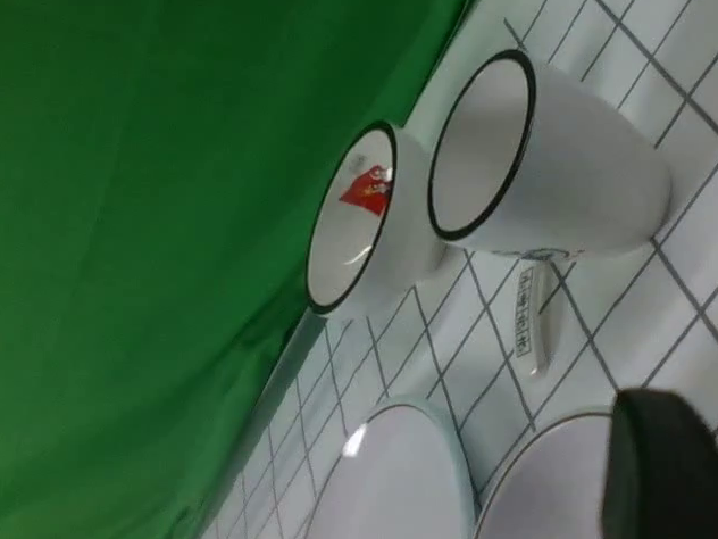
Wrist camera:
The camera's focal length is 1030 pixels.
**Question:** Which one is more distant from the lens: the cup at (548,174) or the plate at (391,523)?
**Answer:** The plate is further away.

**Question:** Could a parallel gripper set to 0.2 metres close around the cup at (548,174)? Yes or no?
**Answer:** Yes

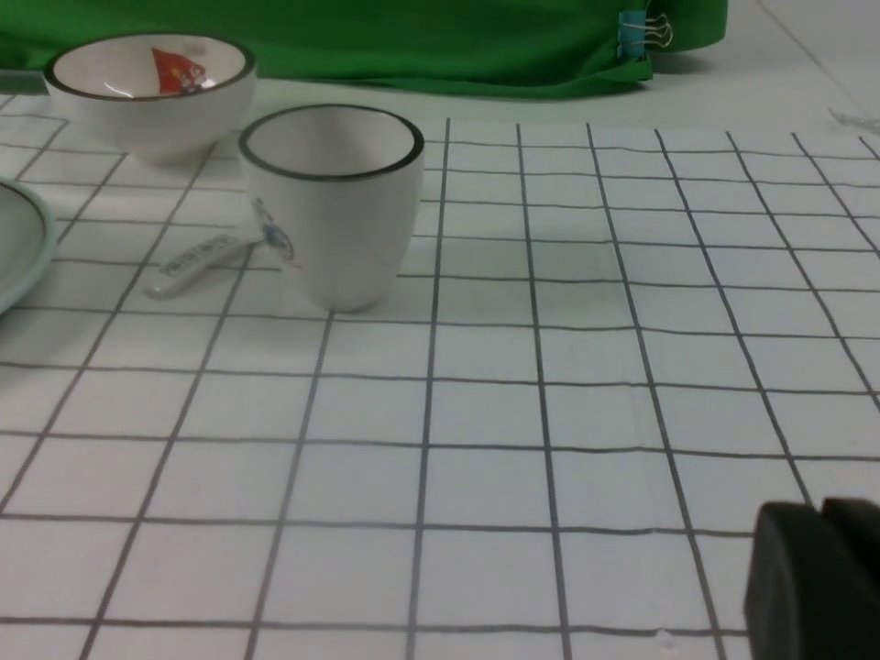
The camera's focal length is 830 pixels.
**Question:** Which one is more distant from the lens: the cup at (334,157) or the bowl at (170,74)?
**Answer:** The bowl is further away.

